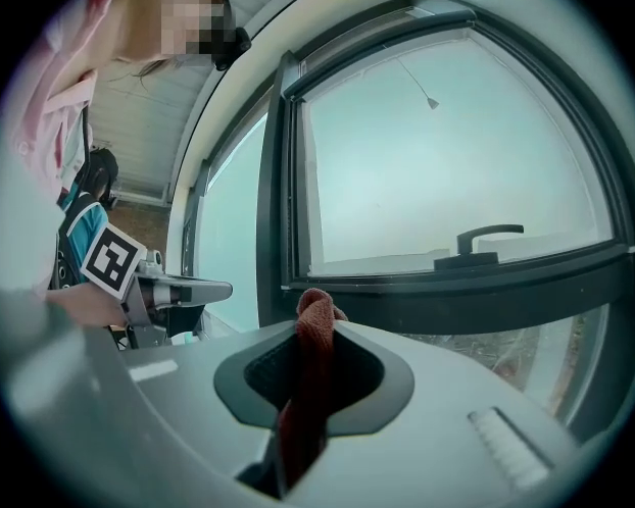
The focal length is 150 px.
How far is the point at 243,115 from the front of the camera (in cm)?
106.0

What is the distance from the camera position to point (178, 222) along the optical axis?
203.2 cm

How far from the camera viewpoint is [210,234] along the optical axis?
47.58 inches

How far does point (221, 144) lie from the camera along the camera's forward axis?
1356 millimetres

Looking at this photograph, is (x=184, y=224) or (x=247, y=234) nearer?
(x=247, y=234)

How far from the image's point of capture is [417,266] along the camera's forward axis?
0.944ft

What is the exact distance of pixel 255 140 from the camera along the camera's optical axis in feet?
2.616

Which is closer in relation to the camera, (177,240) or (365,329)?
(365,329)

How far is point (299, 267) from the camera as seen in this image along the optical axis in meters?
0.431

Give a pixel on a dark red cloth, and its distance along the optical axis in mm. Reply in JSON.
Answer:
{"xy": [312, 343], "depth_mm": 81}

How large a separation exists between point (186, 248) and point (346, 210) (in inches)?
105.90

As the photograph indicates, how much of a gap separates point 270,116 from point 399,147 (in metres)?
0.534

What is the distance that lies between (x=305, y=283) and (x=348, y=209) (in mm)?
223

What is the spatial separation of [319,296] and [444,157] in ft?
1.288

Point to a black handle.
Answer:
(492, 230)

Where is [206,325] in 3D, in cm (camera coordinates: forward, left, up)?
(141.0, 120.9, -79.9)

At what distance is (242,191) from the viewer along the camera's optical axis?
82.4cm

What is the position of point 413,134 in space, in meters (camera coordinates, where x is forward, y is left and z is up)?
(0.281, -0.238, 0.294)
